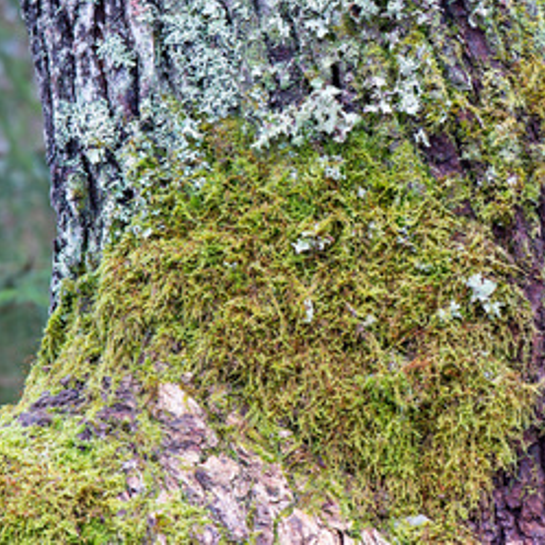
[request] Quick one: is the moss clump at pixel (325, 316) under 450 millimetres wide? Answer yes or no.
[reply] Yes
